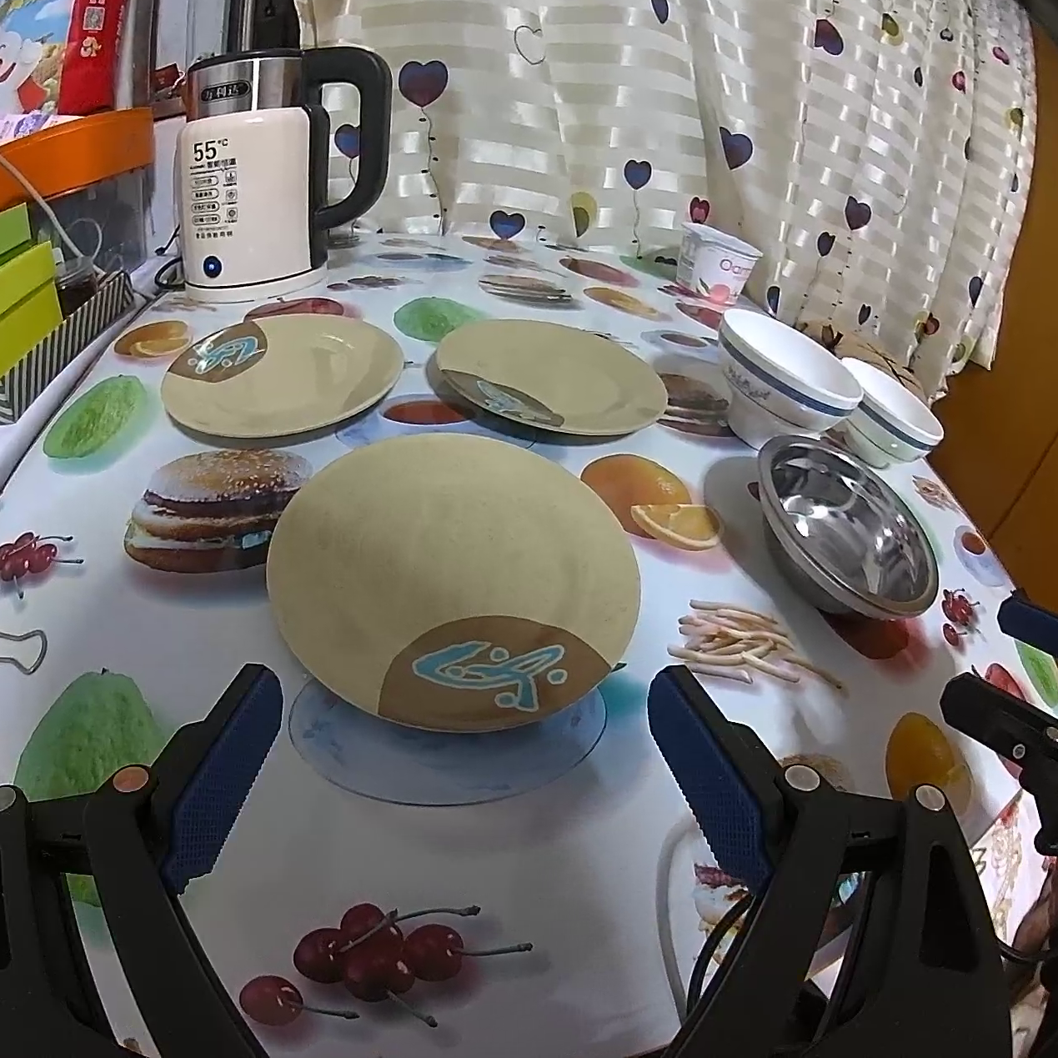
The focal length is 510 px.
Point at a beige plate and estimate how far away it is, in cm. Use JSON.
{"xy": [452, 581], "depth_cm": 20.3}
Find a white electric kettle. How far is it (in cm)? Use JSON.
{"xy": [253, 148], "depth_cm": 30.3}
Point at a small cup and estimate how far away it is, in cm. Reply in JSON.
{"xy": [715, 265], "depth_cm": 51.1}
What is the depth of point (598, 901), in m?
0.125
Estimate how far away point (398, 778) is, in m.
0.151
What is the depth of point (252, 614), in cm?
18.7
